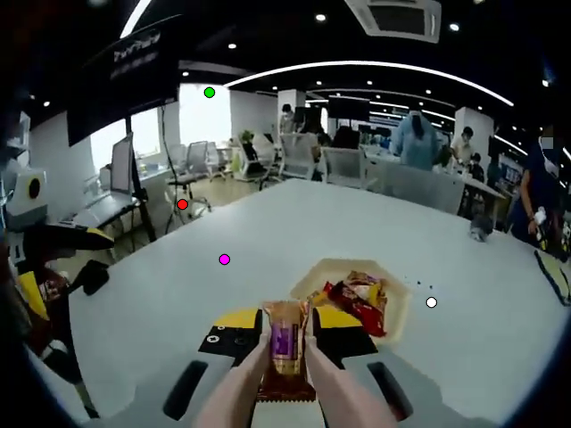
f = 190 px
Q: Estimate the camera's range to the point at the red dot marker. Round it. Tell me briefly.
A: 258 cm from the camera.
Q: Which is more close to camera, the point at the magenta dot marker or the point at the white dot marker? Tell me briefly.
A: The point at the white dot marker sits closer.
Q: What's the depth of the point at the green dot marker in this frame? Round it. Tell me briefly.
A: Roughly 403 cm.
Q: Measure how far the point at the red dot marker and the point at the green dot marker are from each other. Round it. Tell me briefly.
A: approx 370 cm
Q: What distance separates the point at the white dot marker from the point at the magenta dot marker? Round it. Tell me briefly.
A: Around 48 cm, point to point.
